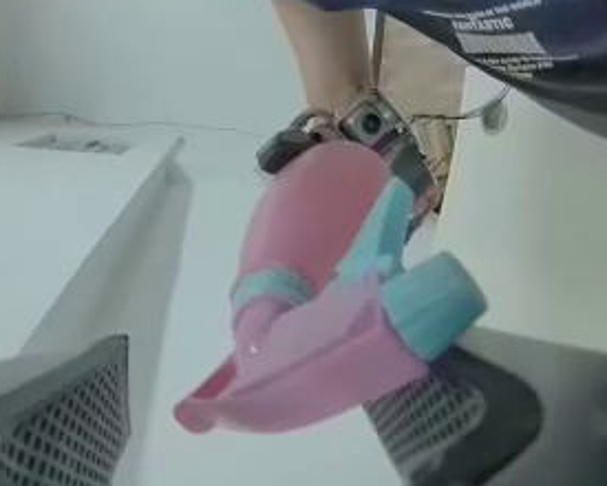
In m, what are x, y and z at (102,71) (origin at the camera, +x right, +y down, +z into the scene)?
(-1.384, -1.137, 1.818)

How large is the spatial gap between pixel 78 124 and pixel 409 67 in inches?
89.62

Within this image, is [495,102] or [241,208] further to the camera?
[241,208]

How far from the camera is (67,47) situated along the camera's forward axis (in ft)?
5.494

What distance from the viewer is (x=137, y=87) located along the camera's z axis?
192.5 centimetres

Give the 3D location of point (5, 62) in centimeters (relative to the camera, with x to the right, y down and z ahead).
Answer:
(-215.0, -118.9, 157.2)

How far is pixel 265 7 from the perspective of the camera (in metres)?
1.897

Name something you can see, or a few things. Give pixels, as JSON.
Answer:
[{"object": "pink spray bottle", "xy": [314, 230]}]

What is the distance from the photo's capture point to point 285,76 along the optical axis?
2.117 meters

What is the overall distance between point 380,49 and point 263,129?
1.105 meters

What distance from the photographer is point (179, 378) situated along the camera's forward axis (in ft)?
1.910

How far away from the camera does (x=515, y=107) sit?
0.510 m

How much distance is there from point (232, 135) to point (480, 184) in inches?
72.96

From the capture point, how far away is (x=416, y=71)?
1.892 m

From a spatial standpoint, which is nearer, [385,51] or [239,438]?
[239,438]

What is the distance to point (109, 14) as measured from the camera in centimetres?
165.8

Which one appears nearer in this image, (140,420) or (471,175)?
(140,420)

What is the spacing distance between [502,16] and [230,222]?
1205mm
